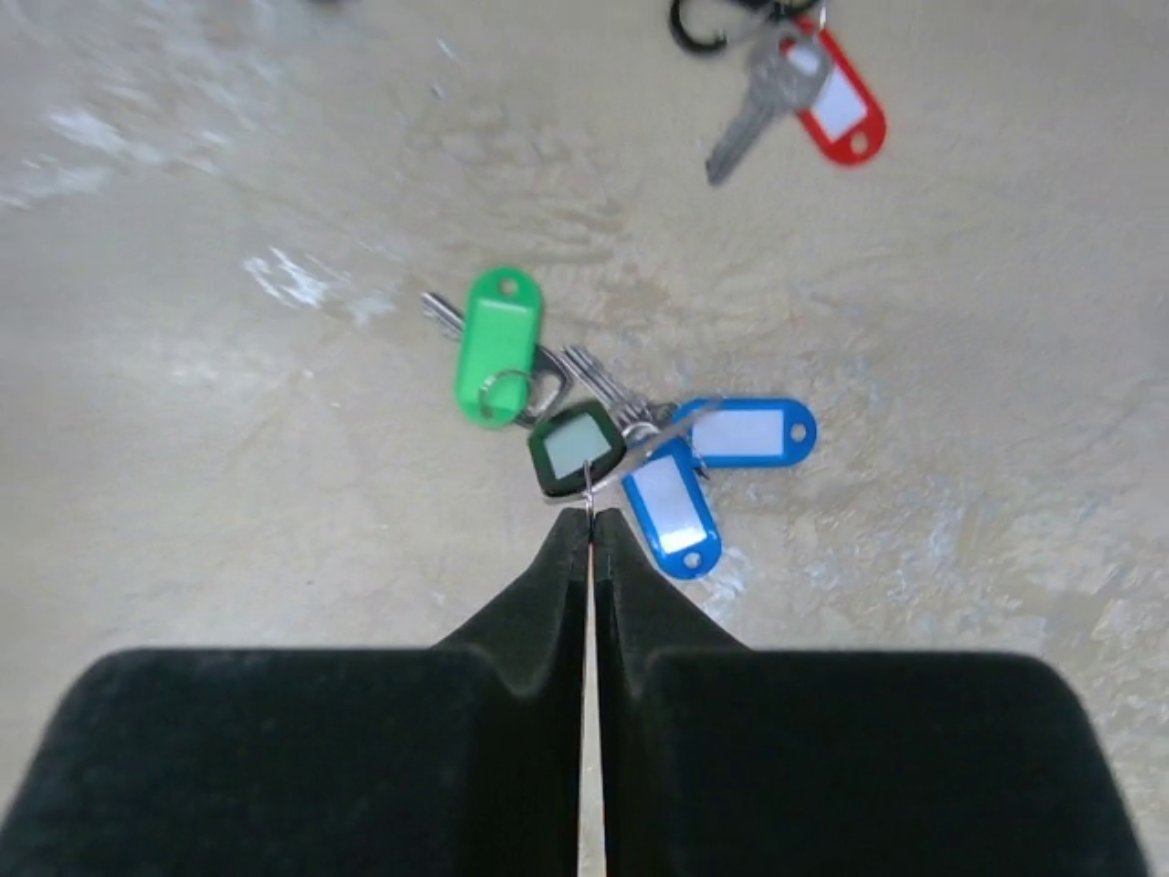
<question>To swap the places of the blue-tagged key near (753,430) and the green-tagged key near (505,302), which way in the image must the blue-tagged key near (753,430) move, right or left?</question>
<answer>left</answer>
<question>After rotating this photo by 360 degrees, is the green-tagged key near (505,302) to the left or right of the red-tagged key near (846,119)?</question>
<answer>left</answer>
